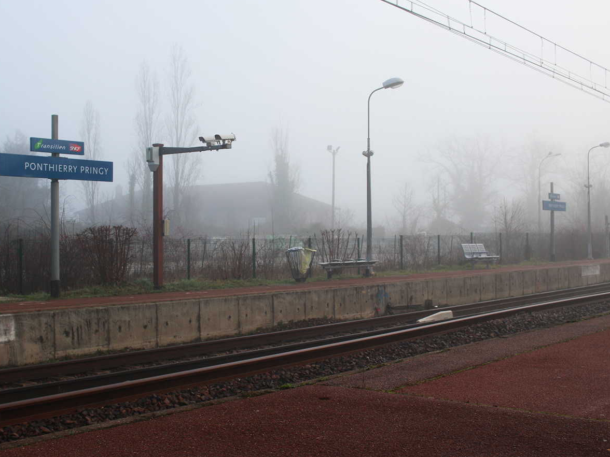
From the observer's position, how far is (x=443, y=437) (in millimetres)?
4440

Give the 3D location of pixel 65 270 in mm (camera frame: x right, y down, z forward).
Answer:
(-7280, 1270, 15895)

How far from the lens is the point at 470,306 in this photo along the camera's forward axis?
15737 mm

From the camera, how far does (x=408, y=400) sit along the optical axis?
5.59 meters

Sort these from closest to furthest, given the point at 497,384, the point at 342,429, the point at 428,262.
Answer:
the point at 342,429 < the point at 497,384 < the point at 428,262

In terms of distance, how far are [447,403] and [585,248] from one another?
131 ft

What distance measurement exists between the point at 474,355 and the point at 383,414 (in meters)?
3.54

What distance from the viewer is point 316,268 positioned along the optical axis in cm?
2201

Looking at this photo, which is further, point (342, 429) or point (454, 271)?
point (454, 271)

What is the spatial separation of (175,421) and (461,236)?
95.1ft

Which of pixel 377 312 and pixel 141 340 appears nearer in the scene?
pixel 141 340

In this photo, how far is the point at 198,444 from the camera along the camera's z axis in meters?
4.39

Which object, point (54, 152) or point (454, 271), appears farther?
point (454, 271)

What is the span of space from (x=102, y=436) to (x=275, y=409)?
1650 mm

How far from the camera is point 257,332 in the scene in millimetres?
12665

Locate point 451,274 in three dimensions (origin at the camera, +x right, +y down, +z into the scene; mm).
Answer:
(5810, 1822, 21763)

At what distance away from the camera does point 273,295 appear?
13309 mm

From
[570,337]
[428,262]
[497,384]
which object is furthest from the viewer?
[428,262]

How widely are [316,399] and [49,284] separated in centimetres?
1300

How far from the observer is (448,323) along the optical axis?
11.1 meters

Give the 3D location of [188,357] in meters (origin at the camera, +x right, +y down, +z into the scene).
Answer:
(-2.03, 2.24, 9.27)

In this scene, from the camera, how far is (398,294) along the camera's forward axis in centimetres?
1671

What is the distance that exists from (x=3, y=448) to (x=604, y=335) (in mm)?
9439
